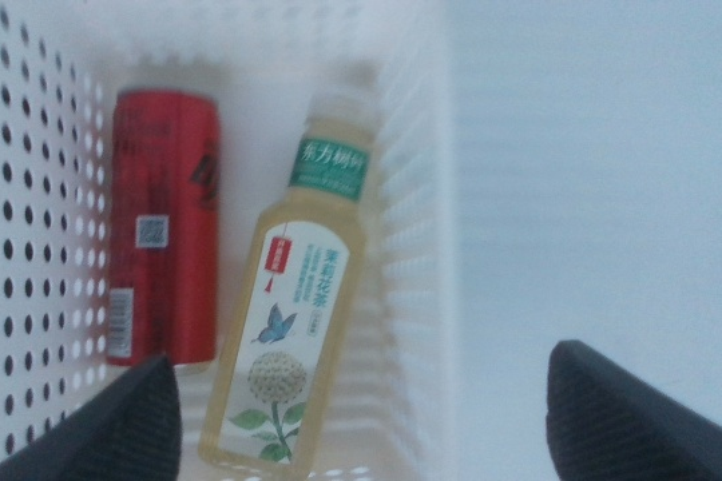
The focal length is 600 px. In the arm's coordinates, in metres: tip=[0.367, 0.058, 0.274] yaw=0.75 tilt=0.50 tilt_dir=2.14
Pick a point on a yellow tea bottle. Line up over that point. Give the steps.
Yellow tea bottle: at (298, 302)
Where the gripper would land: (324, 352)
Offset right in the image: about -0.012 m
Offset up in the image: about 0.024 m
Image right, in the arm's axes = (cos(yaw), sin(yaw)) = (cos(0.75), sin(0.75)) = (0.732, 0.682)
Image up, in the arm's axes = (-sin(yaw), cos(yaw)) = (-0.682, 0.732)
Move = offset right * image right + offset up * image up = -0.012 * (0.732, 0.682) + 0.024 * (-0.682, 0.732) = (-0.025, 0.009) m
Target = tip + move = (0.367, 0.058) + (-0.025, 0.009) = (0.342, 0.067) m
Distance to move = sqrt((-0.025)^2 + 0.009^2) = 0.027 m
Lined up to begin with (within 0.02 m)? 0.027 >= 0.02, so no
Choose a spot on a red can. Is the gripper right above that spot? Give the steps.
Red can: at (165, 221)
Where the gripper would land: (324, 352)
Offset right in the image: about -0.078 m
Offset up in the image: about 0.066 m
Image right, in the arm's axes = (cos(yaw), sin(yaw)) = (cos(0.75), sin(0.75)) = (0.732, 0.682)
Image up, in the arm's axes = (-sin(yaw), cos(yaw)) = (-0.682, 0.732)
Move = offset right * image right + offset up * image up = -0.078 * (0.732, 0.682) + 0.066 * (-0.682, 0.732) = (-0.102, -0.005) m
Target = tip + move = (0.367, 0.058) + (-0.102, -0.005) = (0.265, 0.053) m
Distance to move = sqrt((-0.102)^2 + (-0.005)^2) = 0.102 m
Lined up (within 0.02 m)? 0.102 >= 0.02, so no
